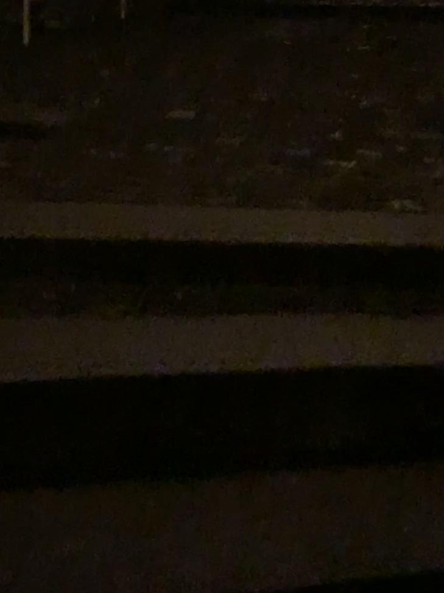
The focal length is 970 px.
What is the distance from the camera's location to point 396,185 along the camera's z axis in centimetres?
261

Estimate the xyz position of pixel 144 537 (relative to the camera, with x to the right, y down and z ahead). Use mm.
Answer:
(-106, 328, 1345)

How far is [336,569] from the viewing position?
1.31m

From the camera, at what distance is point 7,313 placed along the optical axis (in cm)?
168

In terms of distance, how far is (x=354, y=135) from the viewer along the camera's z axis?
3.14 m

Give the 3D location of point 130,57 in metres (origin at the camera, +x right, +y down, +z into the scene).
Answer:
(-0.42, -1.09, 4.35)

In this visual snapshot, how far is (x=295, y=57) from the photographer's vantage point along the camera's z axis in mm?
4458

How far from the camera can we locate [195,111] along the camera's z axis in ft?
11.0

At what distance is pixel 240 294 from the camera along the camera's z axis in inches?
73.4

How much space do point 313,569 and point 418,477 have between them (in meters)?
0.31

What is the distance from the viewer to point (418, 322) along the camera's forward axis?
6.00 feet

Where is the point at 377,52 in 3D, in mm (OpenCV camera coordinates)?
(753, -1176, 4625)

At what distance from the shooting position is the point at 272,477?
1.51 m
